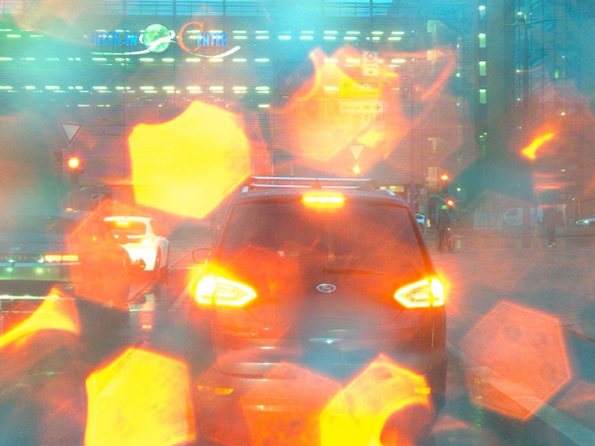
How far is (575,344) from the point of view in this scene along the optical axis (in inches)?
355

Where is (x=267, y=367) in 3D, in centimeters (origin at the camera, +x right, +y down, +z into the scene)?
(-18, 85, 464)

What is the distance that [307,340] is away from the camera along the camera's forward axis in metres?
4.66

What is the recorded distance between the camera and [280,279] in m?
4.72

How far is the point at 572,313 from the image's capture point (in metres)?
11.1

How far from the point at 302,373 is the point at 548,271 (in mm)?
14434

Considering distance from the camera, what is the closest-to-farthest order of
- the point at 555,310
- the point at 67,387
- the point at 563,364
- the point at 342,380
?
the point at 342,380 → the point at 563,364 → the point at 67,387 → the point at 555,310

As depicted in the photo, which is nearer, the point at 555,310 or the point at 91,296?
the point at 91,296

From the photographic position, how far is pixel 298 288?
186 inches

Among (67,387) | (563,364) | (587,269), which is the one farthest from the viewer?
(587,269)

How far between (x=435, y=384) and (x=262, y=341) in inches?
44.0

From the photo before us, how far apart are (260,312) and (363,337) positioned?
657mm

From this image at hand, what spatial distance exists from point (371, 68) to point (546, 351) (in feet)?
64.3

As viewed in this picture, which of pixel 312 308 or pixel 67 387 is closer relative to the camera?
pixel 312 308

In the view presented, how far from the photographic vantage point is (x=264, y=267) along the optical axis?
4.76 meters

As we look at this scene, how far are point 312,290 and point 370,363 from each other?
0.56m

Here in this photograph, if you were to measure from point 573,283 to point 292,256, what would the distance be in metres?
11.4

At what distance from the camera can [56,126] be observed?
25.5 metres

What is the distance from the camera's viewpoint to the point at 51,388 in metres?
9.72

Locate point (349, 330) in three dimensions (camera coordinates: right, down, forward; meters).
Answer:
(0.32, 0.64, 4.70)

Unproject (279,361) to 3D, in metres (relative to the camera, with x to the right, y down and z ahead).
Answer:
(-0.11, 0.81, 4.63)

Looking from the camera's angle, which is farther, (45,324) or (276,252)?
(45,324)

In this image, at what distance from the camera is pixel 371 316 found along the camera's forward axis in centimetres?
474
